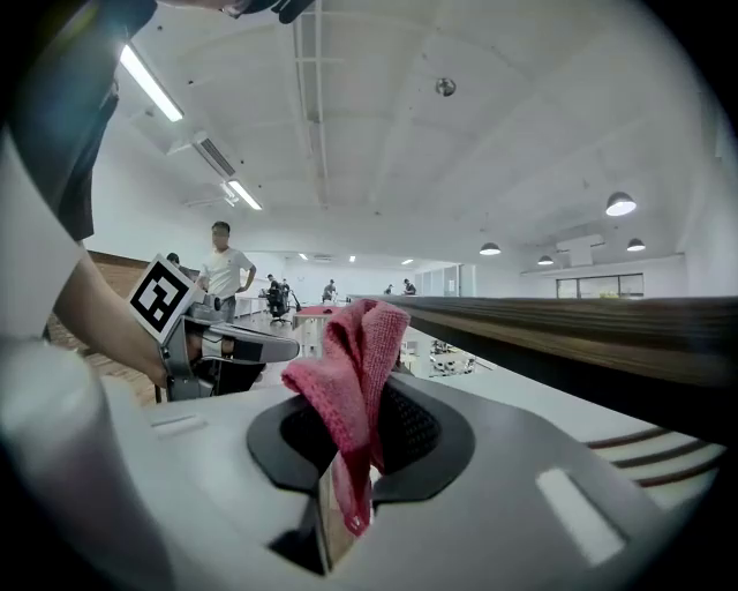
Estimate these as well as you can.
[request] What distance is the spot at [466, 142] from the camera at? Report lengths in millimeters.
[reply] 2085
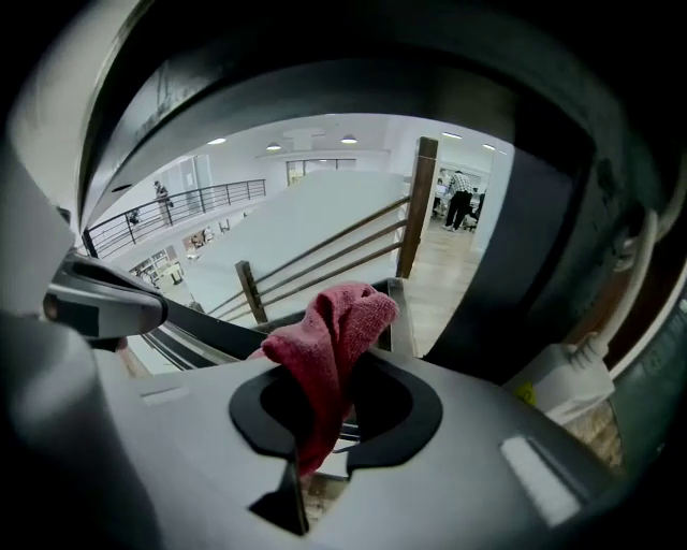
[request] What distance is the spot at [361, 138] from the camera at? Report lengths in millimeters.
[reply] 4640
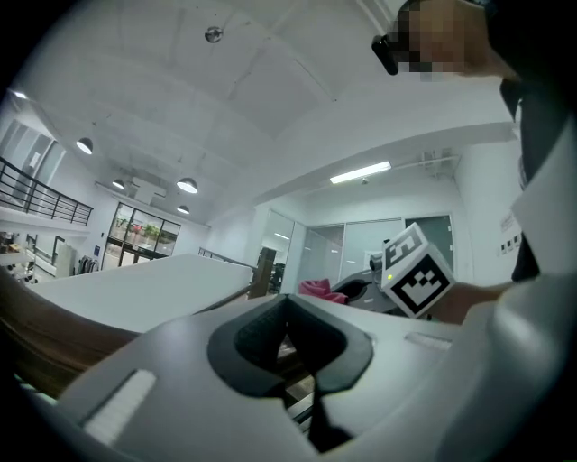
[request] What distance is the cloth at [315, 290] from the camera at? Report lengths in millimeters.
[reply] 194
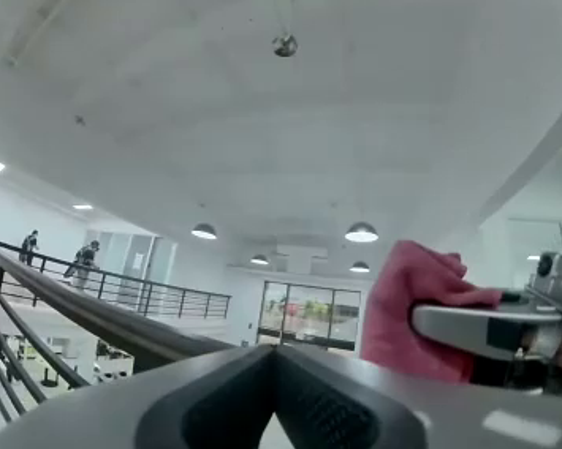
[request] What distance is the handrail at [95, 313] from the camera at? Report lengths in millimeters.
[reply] 407
